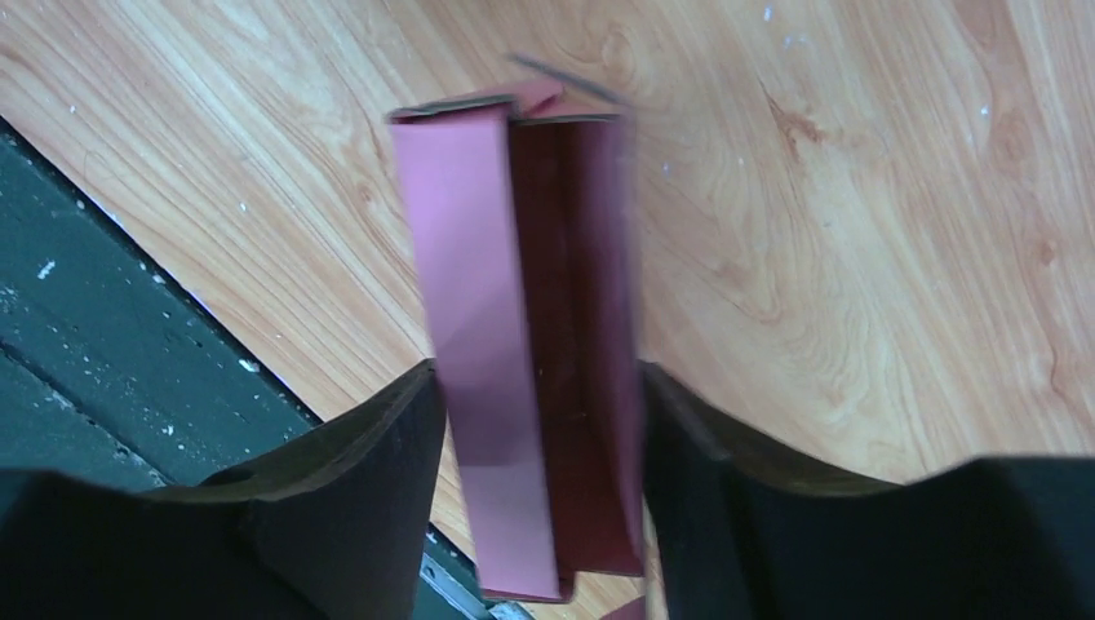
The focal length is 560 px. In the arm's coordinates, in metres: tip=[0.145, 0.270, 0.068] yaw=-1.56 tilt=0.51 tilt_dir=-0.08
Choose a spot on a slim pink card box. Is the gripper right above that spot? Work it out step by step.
Slim pink card box: at (504, 280)
Where the gripper would land: (519, 373)
Error right in the picture: about -0.003 m
Error up in the picture: about 0.034 m
Picture right, in the arm's axes = (cos(yaw), sin(yaw)) = (cos(-1.56), sin(-1.56)) = (0.011, -1.000)
Picture up, in the arm's axes = (-sin(yaw), cos(yaw)) = (1.000, 0.011)
Move = error right * picture right + error up * picture up = -0.003 * (0.011, -1.000) + 0.034 * (1.000, 0.011) = (0.034, 0.003) m
Target = tip + move = (0.145, 0.270) + (0.034, 0.003) = (0.179, 0.273) m
Distance to move = sqrt(0.034^2 + 0.003^2) = 0.034 m
Lined up (within 0.02 m)? 0.034 >= 0.02, so no
